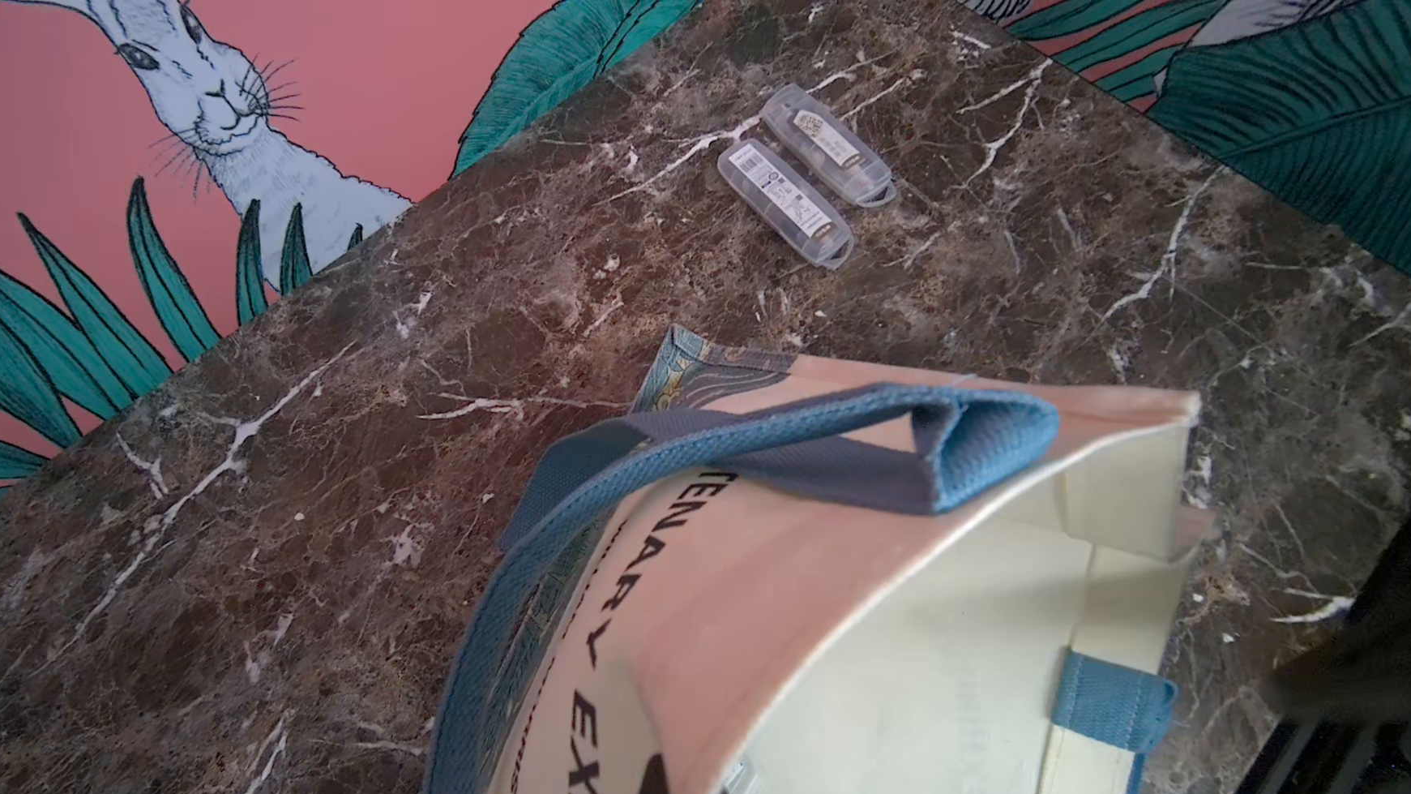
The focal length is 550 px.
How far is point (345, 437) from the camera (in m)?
0.420
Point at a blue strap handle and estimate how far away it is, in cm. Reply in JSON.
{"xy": [979, 434], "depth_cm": 10.2}
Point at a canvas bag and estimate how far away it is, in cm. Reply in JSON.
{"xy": [817, 521], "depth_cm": 10.6}
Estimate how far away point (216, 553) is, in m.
0.393
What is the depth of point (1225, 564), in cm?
37.2
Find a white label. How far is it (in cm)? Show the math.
Position in the image: (763, 173)
Opposite edges: (739, 149), (820, 229)
Apparent span = sqrt((820 - 739)^2 + (229 - 149)^2) = 114 px
Real span ≈ 10.1 cm
Depth = focal length * real span / apparent span = 550 * 10.1 / 114 = 48.7 cm
